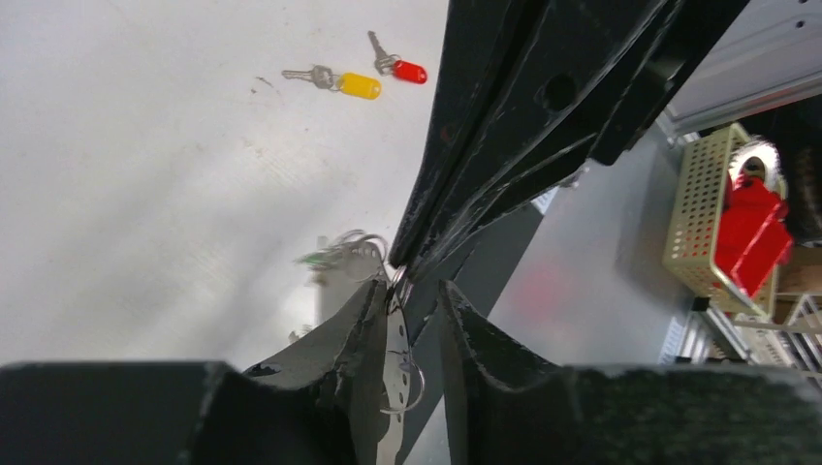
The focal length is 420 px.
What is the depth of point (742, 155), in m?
0.727
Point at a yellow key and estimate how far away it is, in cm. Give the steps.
Position in the image: (355, 84)
Endpoints: (338, 81), (380, 90)
Apparent span = √((380 - 338)² + (90 - 81)²) = 43 px
Real span ≈ 4.5 cm
Distance from the camera = focal length · real span / apparent span = 420 · 4.5 / 43 = 44.0 cm
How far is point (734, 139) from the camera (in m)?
0.756
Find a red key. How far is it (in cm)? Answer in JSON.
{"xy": [409, 72], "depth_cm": 47.8}
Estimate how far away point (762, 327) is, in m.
0.756
